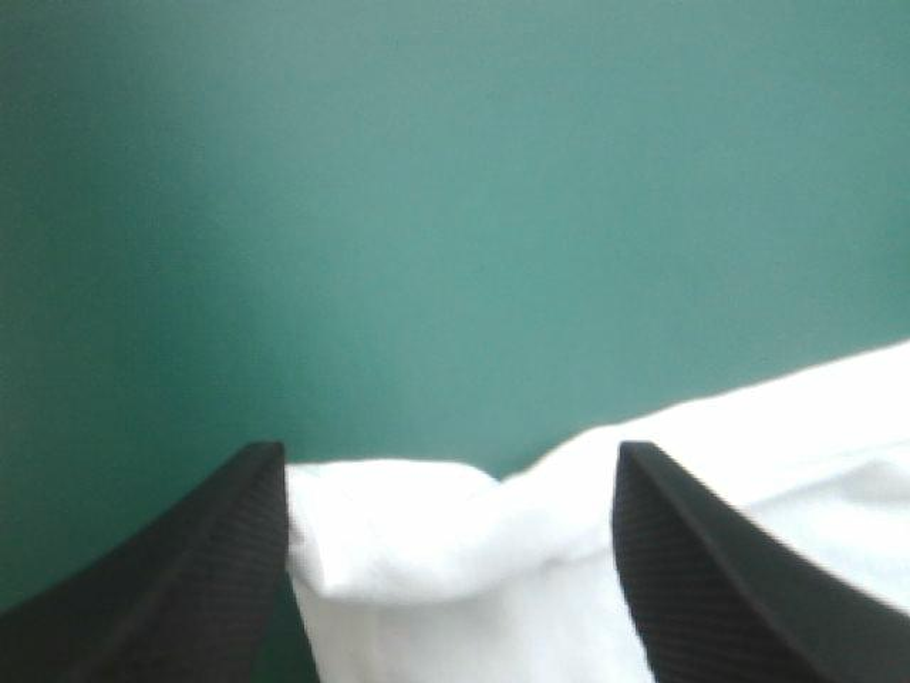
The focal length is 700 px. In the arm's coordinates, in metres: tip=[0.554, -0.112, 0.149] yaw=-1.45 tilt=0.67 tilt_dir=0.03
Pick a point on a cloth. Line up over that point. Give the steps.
Cloth: at (437, 572)
Spot straight below the gripper: (440, 504)
Gap right in the picture ≈ -0.001 m
Gap up in the picture ≈ -0.017 m
Picture right, in the arm's axes = (cos(yaw), sin(yaw)) = (cos(-1.45), sin(-1.45)) = (0.121, -0.993)
Picture up, in the arm's axes = (-sin(yaw), cos(yaw)) = (0.993, 0.121)
Move = gap right · picture right + gap up · picture up = -0.001 · (0.121, -0.993) + (-0.017) · (0.993, 0.121) = (-0.017, -0.001) m
Target = tip + move = (0.554, -0.112) + (-0.017, -0.001) = (0.537, -0.113) m
Distance to move = √((-0.017)² + (-0.001)²) = 0.017 m
Lined up already (within 0.02 m)? 0.017 < 0.02, so yes
